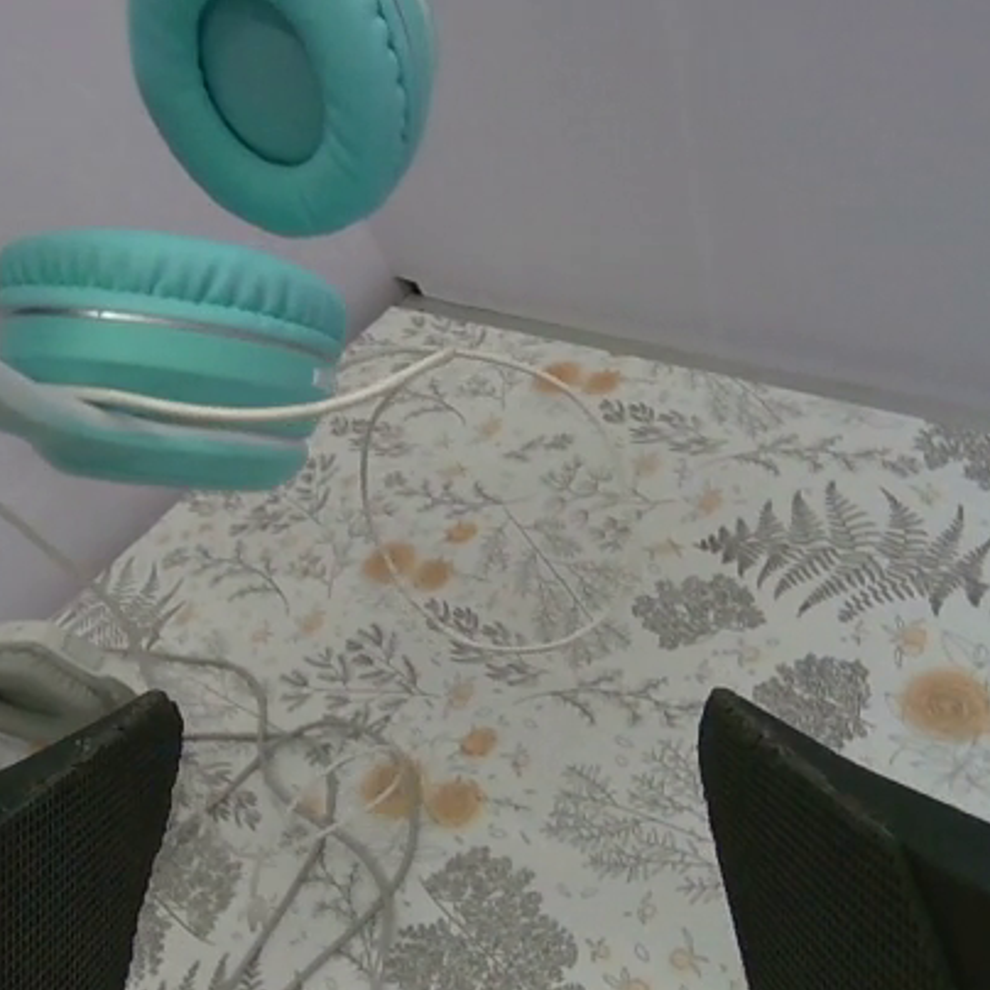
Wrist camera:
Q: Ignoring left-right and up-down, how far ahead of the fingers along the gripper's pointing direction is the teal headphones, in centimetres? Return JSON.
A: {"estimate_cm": 17.9}
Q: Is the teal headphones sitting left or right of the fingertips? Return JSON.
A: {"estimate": "left"}
